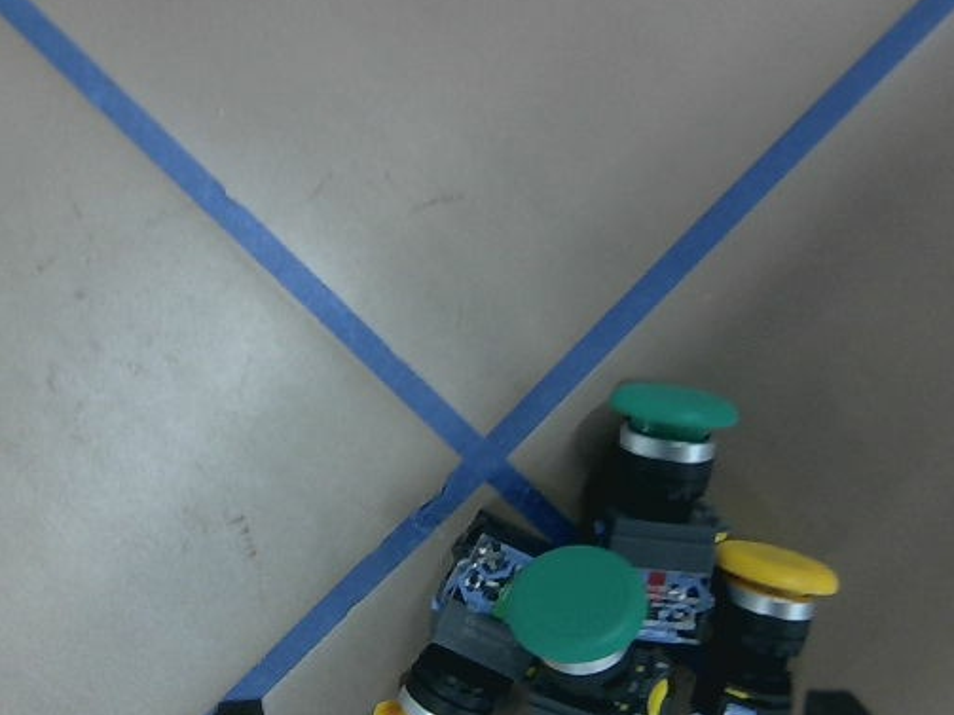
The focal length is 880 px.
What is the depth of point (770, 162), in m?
0.28
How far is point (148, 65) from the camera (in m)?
0.28
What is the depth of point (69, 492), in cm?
29.6
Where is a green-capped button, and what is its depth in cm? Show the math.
Location: (662, 410)
Edge pixels: (610, 405), (736, 421)
Apparent size = sqrt((736 - 610)^2 + (421 - 405)^2) = 127 px
True size ≈ 3.7 cm
Distance = focal length * true size / apparent size = 880 * 3.7 / 127 = 25.6 cm
